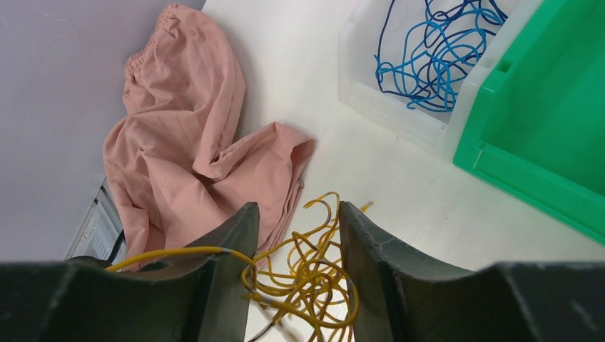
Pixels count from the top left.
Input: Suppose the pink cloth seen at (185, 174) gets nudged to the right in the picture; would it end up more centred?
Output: Yes.
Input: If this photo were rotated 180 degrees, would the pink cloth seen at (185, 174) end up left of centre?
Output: No.
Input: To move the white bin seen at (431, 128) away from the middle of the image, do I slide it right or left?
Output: Right.
